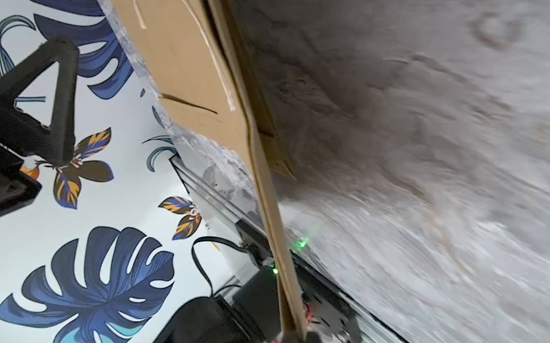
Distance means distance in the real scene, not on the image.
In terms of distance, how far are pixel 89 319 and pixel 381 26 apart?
2.126ft

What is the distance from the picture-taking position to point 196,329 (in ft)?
1.203

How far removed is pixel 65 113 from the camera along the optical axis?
262mm

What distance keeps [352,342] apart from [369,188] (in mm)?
213

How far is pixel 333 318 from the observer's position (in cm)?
36.5

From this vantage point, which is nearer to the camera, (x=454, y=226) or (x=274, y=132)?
(x=454, y=226)

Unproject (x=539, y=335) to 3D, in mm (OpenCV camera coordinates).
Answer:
(125, 71, 165)

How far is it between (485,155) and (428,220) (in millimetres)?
57

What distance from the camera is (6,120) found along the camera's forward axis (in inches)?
10.12

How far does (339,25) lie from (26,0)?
46.3 cm

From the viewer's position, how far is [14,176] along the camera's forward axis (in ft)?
0.834

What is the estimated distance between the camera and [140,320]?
0.679 metres

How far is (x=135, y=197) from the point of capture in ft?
1.990

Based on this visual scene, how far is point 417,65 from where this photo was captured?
13.5 centimetres

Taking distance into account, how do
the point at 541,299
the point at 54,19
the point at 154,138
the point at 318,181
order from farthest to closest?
the point at 154,138, the point at 54,19, the point at 318,181, the point at 541,299

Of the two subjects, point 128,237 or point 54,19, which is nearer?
point 54,19

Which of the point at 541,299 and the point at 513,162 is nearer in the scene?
the point at 513,162

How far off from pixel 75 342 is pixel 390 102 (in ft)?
2.132

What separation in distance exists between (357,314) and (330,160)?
7.00 inches

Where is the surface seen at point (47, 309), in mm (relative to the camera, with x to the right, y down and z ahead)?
(-331, 187, 577)

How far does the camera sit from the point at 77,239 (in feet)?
1.880

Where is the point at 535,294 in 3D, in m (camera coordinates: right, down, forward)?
(0.114, 0.050, 0.153)

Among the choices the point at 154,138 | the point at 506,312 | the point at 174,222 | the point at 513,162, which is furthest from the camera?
the point at 174,222
